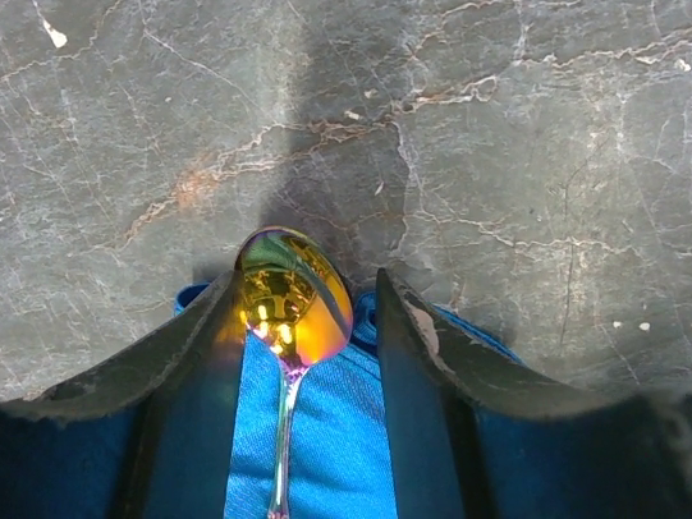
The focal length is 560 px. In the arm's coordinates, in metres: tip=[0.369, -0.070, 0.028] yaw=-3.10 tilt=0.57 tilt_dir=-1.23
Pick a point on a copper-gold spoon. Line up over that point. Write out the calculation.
Copper-gold spoon: pixel (292, 295)
Where the gripper would land: (310, 278)
Error right in the picture ≈ -0.004 m
Error up in the picture ≈ -0.005 m
Picture right, in the arm's axes = (cos(yaw), sin(yaw)) = (cos(-3.10), sin(-3.10)) = (-0.999, -0.042)
Picture up, in the arm's axes = (-sin(yaw), cos(yaw)) = (0.042, -0.999)
Move = error right × picture right + error up × picture up = -0.004 × (-0.999, -0.042) + (-0.005) × (0.042, -0.999) = (0.004, 0.005) m
New position = tip + move = (0.369, -0.070) + (0.004, 0.005) = (0.373, -0.065) m
Length of the move = √(0.004² + 0.005²) = 0.006 m
Already lined up (within 0.02 m)? 0.006 < 0.02, so yes
